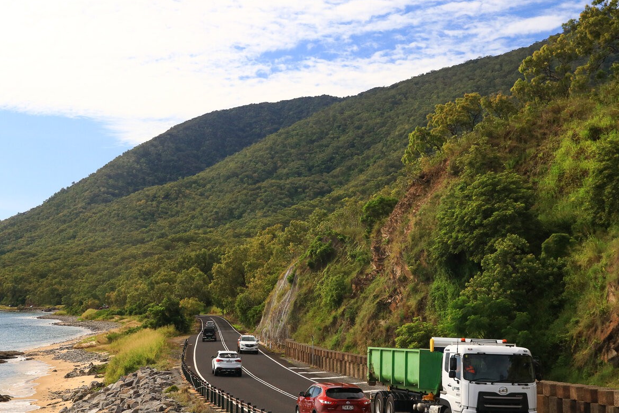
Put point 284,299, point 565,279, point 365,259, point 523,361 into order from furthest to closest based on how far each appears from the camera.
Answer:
point 284,299, point 365,259, point 565,279, point 523,361

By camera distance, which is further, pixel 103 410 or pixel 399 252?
pixel 399 252

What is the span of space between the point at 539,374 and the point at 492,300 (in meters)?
9.37

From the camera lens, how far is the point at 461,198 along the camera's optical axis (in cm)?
4088

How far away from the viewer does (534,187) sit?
41141 mm

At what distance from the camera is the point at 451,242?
39264 millimetres

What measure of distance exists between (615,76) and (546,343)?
2008 centimetres

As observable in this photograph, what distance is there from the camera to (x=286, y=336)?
7049cm

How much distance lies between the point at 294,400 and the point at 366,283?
24.1 metres

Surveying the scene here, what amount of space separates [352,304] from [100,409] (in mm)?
25379

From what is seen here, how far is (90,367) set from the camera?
2561 inches

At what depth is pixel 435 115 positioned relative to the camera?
5989 centimetres

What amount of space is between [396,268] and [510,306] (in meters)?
17.7

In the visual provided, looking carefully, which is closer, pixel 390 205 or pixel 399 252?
pixel 399 252

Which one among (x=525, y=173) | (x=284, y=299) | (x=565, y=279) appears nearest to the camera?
(x=565, y=279)

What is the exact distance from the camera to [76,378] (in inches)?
2323

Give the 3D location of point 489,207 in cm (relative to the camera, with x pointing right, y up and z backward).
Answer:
(913, -9, -3813)

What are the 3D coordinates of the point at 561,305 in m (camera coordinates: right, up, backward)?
(10.83, -4.30, -32.46)

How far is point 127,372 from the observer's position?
50958 millimetres

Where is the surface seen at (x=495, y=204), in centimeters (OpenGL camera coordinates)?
(942, 10, -3800)

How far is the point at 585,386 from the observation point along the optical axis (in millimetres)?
24840

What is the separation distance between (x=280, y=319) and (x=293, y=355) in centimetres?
1249
